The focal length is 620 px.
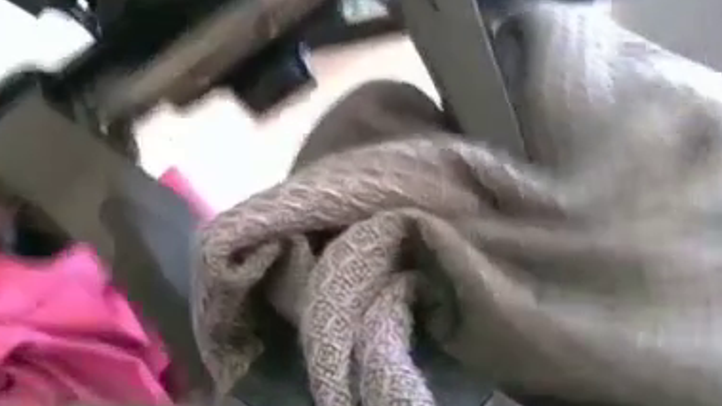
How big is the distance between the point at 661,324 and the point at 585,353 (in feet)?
0.061

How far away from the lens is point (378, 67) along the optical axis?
0.443 meters

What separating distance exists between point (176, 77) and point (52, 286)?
4.82 inches

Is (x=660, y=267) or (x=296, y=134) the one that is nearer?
(x=660, y=267)

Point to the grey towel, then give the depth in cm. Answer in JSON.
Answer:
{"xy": [359, 347], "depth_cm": 8.7}

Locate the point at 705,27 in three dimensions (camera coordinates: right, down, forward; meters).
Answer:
(0.165, -0.084, 0.324)

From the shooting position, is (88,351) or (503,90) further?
(88,351)

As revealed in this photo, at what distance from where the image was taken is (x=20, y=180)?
125mm

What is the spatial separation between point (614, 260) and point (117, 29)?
0.389 ft

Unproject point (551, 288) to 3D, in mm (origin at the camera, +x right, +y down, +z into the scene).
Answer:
(37, 17, 125)

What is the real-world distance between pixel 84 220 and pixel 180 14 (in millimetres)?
54

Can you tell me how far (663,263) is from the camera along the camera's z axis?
5.19 inches

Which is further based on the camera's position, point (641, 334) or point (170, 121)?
point (170, 121)

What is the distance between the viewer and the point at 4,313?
21.5 centimetres

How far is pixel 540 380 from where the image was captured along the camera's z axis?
118mm

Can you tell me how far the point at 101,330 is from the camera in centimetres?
21.2

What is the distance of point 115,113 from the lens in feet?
0.481

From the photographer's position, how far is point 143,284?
115 millimetres
